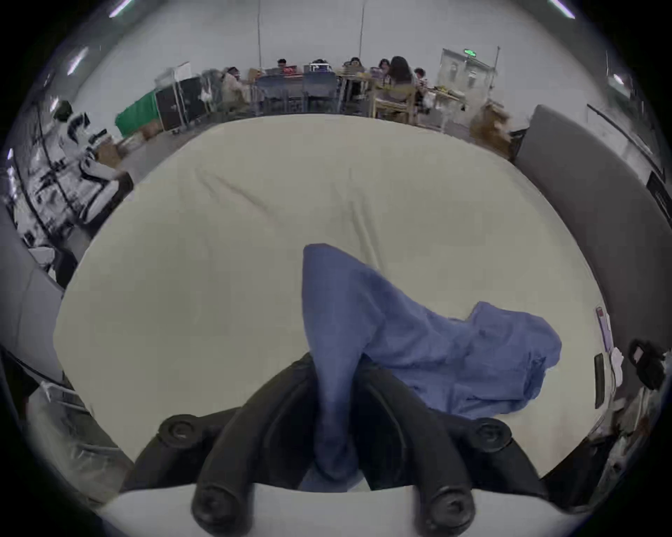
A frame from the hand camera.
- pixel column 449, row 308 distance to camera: 278mm.
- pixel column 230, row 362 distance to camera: 228mm.
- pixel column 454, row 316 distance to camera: 271mm.
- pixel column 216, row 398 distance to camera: 199mm.
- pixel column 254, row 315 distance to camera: 268mm.
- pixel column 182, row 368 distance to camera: 213mm.
